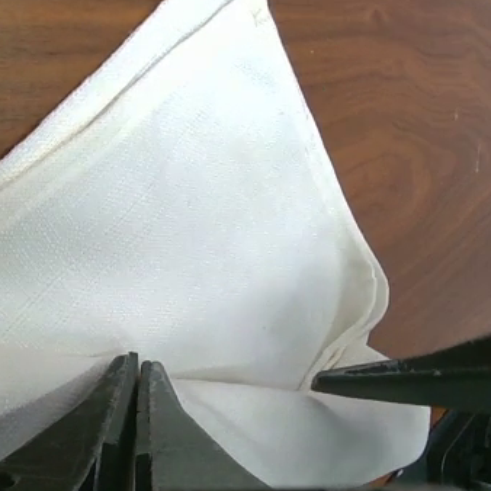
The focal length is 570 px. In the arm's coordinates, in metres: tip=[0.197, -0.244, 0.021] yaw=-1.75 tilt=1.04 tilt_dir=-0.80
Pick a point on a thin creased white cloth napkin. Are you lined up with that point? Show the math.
Thin creased white cloth napkin: pixel (170, 222)
Spot straight below the gripper: (103, 367)
Gap right in the picture ≈ 0.025 m
Gap up in the picture ≈ 0.040 m
Picture right, in the arm's axes = (cos(yaw), sin(yaw)) = (cos(-1.75), sin(-1.75)) = (-0.178, -0.984)
Picture up, in the arm's axes = (-sin(yaw), cos(yaw)) = (0.984, -0.178)
Move = gap right × picture right + gap up × picture up = 0.025 × (-0.178, -0.984) + 0.040 × (0.984, -0.178) = (0.035, -0.032) m
Target = tip + move = (0.197, -0.244) + (0.035, -0.032) = (0.232, -0.276) m
Distance to move = √(0.035² + (-0.032)²) = 0.047 m
Lined up (within 0.02 m)? 0.047 ≥ 0.02, so no
